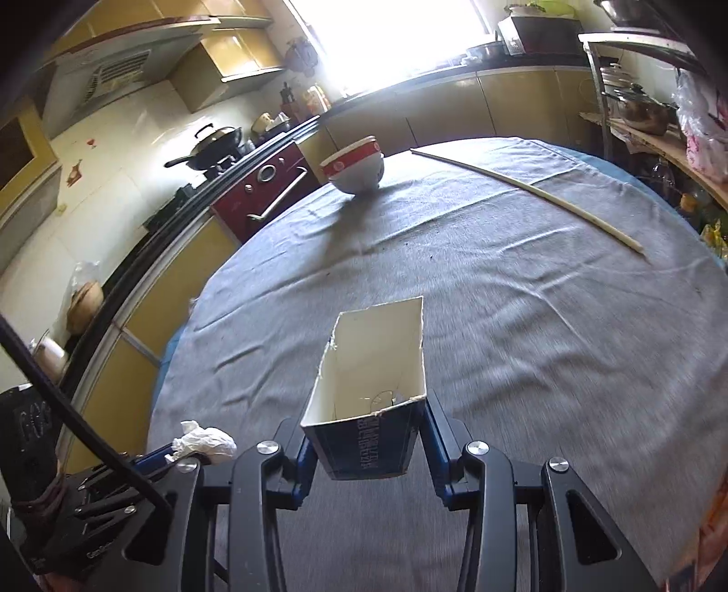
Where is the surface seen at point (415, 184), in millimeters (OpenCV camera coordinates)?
(80, -236, 442)

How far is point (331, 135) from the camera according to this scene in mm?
1295

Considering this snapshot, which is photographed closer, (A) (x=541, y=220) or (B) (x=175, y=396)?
(A) (x=541, y=220)

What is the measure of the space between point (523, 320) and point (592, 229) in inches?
6.18

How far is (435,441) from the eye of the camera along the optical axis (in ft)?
0.274

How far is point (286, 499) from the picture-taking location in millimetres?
67

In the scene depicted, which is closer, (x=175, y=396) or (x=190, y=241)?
(x=175, y=396)

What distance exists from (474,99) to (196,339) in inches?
58.08

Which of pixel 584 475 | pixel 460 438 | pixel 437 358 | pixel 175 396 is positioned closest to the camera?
pixel 460 438

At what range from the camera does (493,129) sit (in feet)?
3.440

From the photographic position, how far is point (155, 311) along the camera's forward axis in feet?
1.682

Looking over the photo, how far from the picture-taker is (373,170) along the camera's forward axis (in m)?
0.452

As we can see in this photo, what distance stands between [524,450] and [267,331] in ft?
1.008

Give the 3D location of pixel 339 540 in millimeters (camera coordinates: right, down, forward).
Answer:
(-21, 152, 149)

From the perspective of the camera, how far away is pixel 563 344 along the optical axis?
172 mm

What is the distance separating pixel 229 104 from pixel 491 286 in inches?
79.01

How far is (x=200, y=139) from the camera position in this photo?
0.901 meters

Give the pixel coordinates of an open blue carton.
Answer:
(373,387)

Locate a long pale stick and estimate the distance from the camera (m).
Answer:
[546,196], 0.281 m
